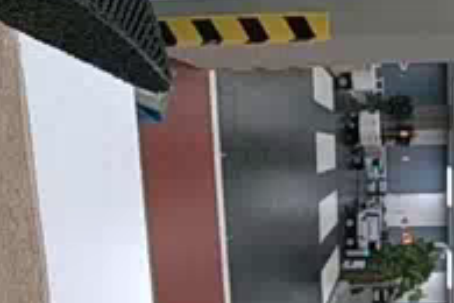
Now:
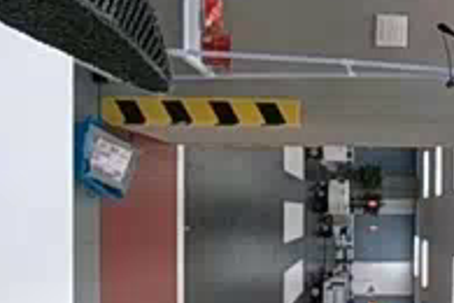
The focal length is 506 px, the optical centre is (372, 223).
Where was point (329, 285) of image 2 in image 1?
[363, 216]
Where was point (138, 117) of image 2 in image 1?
[170, 39]
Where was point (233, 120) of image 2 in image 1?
[263, 36]
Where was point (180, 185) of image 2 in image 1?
[214, 112]
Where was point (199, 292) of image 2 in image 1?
[238, 218]
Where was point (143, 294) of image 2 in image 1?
[187, 218]
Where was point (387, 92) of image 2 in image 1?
out of view
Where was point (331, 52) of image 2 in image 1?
out of view
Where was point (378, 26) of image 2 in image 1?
out of view
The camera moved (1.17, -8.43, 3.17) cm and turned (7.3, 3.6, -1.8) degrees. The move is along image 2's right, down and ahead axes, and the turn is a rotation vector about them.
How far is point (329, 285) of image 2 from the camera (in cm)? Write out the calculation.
Match in image 1: (363, 216)
Lens distortion: small
With the camera's turn undone = (363, 216) rotated by (-7.3, -3.6, 1.8) degrees = (330, 280)
Parallax in y = 280 - 285 = -5 px, too small to triangulate
Estimated depth ~ 979.5 cm
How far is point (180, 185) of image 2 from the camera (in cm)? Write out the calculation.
Match in image 1: (214, 112)
Lens distortion: small
With the camera's turn undone = (214, 112) rotated by (-7.3, -3.6, 1.8) degrees = (185, 171)
Parallax in y = 171 - 185 = -14 px
Pixels from centre = 171 - 223 = -52 px
Depth = (focal length * move down - pixels from centre * move ahead) / parallax = (506 * (-8.43) - (-52) * 3.17) / (-14) = (-4265.58 - (-164.84)) / (-14) = -4100.74 / (-14) = 292.9 cm
